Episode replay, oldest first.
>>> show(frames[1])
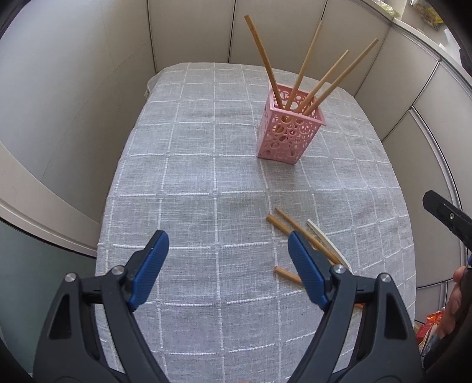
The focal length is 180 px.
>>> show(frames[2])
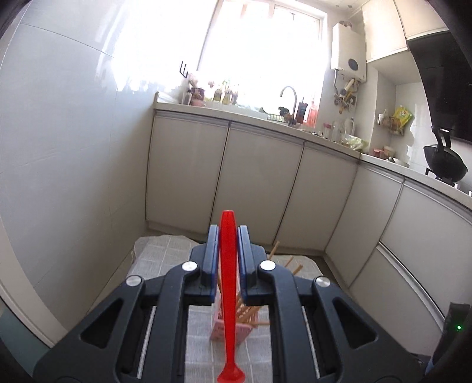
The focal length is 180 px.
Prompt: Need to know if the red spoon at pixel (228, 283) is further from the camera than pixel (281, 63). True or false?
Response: false

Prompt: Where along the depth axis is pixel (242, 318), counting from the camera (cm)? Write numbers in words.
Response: twenty-five centimetres

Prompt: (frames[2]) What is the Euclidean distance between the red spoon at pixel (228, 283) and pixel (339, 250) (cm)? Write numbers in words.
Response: one hundred fifteen centimetres

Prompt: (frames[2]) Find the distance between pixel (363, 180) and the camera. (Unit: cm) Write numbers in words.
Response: eighty-five centimetres

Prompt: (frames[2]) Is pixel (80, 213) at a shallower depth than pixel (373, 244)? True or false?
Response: true

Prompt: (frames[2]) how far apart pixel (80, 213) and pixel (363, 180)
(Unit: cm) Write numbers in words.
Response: one hundred thirty-one centimetres

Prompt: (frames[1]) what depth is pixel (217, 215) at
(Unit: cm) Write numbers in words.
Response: twenty-two centimetres

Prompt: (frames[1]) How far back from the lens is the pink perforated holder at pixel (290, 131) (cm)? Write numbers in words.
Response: twenty-two centimetres

